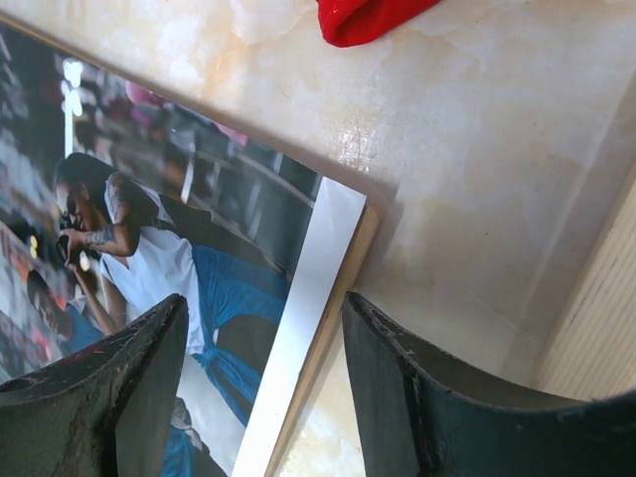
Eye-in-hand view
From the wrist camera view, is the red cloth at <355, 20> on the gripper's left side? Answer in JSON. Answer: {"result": false}
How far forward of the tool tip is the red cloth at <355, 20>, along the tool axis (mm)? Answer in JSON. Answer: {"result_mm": 51}
